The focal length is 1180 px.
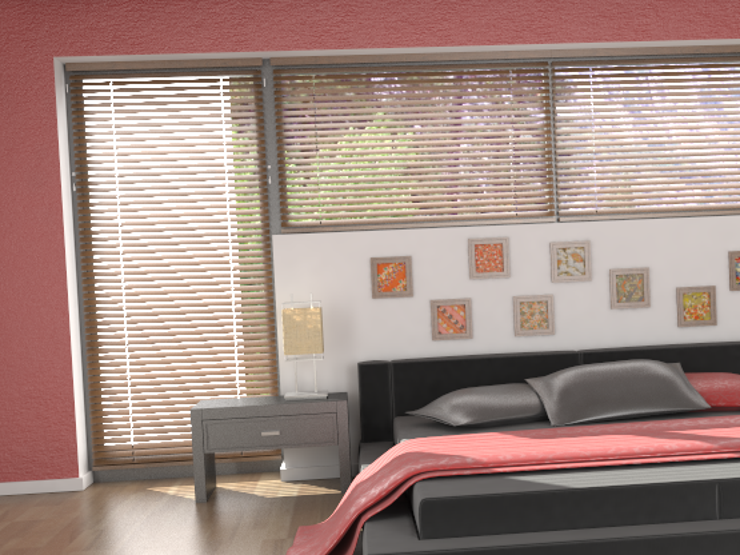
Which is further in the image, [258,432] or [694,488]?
[258,432]

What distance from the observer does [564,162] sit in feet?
20.2

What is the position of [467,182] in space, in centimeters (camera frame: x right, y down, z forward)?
(50, -49, 610)

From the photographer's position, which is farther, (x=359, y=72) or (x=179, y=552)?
(x=359, y=72)

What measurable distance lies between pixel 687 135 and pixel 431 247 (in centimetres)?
151

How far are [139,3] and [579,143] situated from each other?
7.52ft

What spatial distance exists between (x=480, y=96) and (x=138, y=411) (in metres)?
2.38

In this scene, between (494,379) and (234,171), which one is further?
(234,171)

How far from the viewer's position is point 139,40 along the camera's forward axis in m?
5.89

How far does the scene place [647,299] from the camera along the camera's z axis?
5824 mm

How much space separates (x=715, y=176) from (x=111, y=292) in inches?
126

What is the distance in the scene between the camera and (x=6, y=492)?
586 cm

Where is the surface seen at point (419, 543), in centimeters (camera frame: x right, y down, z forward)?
(15, 78, 346)

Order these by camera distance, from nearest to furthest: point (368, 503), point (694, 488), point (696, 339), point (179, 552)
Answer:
point (694, 488) < point (368, 503) < point (179, 552) < point (696, 339)

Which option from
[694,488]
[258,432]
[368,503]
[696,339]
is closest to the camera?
[694,488]

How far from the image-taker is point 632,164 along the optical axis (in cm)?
610

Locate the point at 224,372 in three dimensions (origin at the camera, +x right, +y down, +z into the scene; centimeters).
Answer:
(-73, 49, 607)

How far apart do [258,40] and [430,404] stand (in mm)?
2018

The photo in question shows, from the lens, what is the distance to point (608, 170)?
241 inches

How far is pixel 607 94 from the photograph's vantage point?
617 cm

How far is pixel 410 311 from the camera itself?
581 centimetres

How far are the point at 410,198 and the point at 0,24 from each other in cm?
213

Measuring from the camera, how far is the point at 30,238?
19.3 feet
